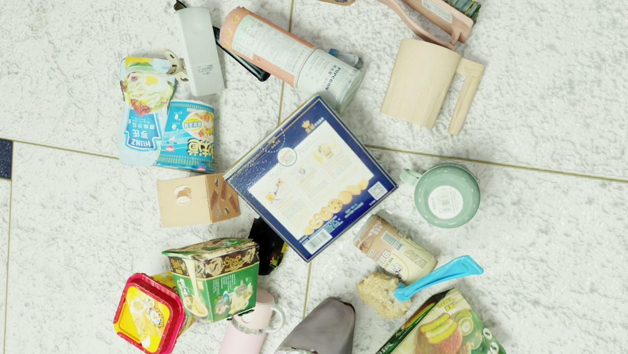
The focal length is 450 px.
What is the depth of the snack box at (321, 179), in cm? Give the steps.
Edge pixels: (262, 219), (356, 138)
Physical span across the line of sight ≈ 18.1 cm
Apparent span = √((356 − 262)² + (219 − 138)²) = 124 px
Depth = focal length × physical span / apparent span = 450 × 18.1 / 124 = 65.7 cm
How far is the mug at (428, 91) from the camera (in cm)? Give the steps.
Edge pixels: (391, 73), (472, 99)
Physical span across the line of sight ≈ 11.9 cm
Apparent span = √((472 − 391)² + (99 − 73)²) = 85 px
Depth = focal length × physical span / apparent span = 450 × 11.9 / 85 = 63.0 cm
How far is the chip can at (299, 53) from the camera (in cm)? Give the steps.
Edge pixels: (222, 23), (355, 94)
Physical span across the line of sight ≈ 22.5 cm
Apparent span = √((355 − 222)² + (94 − 23)²) = 151 px
Depth = focal length × physical span / apparent span = 450 × 22.5 / 151 = 67.1 cm
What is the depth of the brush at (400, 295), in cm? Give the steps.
Edge pixels: (359, 295), (483, 271)
Physical span across the line of sight ≈ 16.6 cm
Apparent span = √((483 − 359)² + (295 − 271)²) = 126 px
Depth = focal length × physical span / apparent span = 450 × 16.6 / 126 = 59.3 cm
